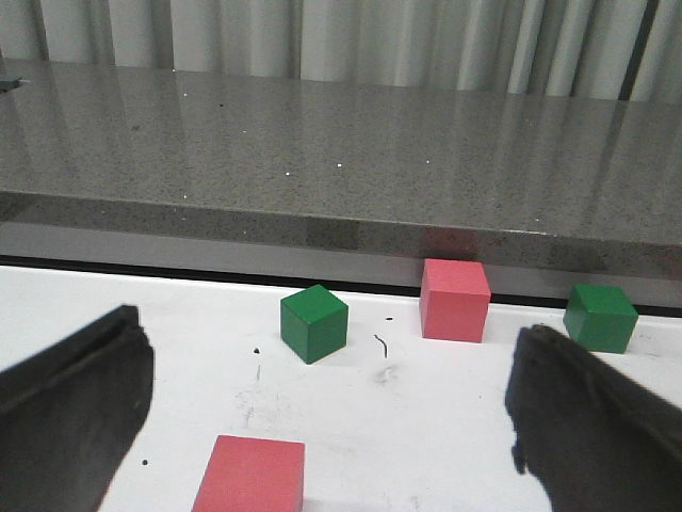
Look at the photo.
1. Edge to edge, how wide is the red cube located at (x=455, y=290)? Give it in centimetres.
About 6.9 centimetres.
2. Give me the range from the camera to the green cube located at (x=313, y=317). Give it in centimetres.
Looks like 48.1 centimetres.
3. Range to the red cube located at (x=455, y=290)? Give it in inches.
Estimated at 20.1 inches.
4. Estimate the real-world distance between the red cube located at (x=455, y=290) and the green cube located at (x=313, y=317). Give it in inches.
Approximately 5.6 inches.
